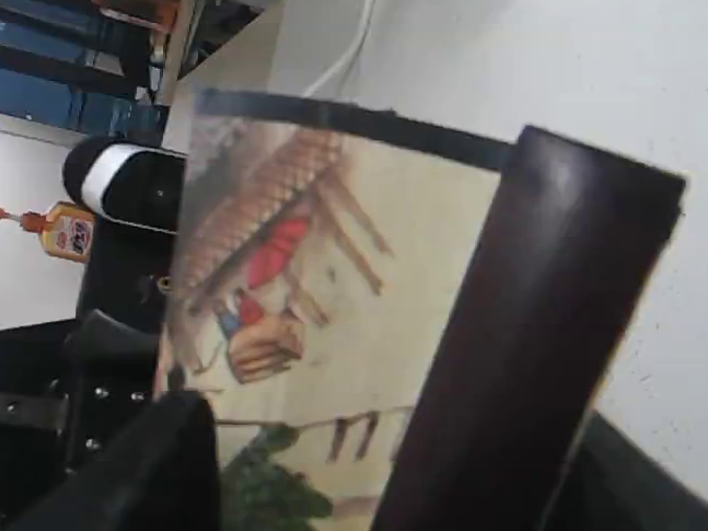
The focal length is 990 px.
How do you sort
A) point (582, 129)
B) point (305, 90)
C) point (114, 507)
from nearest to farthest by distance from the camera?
point (114, 507) < point (582, 129) < point (305, 90)

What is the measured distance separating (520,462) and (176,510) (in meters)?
0.035

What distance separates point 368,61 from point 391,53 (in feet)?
0.162

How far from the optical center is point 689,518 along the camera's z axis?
84 mm

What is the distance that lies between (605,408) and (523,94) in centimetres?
16.4

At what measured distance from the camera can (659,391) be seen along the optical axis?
0.303 m

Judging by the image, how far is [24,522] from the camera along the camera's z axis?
85 millimetres

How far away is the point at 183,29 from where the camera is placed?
2926 millimetres

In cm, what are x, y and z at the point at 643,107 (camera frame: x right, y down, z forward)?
(10.1, -5.5, 34.2)

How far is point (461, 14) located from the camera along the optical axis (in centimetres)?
53.3

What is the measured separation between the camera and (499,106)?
1.510 feet

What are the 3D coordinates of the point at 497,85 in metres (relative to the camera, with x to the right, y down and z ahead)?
(0.069, -0.086, 0.468)

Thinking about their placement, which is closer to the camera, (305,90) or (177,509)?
(177,509)

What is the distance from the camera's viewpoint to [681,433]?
29.1 centimetres

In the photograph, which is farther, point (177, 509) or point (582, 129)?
point (582, 129)

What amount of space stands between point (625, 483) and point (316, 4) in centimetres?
85.2

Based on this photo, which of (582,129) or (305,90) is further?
(305,90)

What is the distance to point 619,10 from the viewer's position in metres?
0.372

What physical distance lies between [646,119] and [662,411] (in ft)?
0.335

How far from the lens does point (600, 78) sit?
37.6 cm

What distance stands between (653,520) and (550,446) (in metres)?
0.010

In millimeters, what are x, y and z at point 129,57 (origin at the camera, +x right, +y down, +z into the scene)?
(-758, -703, 3317)

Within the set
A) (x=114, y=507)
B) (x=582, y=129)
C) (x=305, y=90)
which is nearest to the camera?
(x=114, y=507)
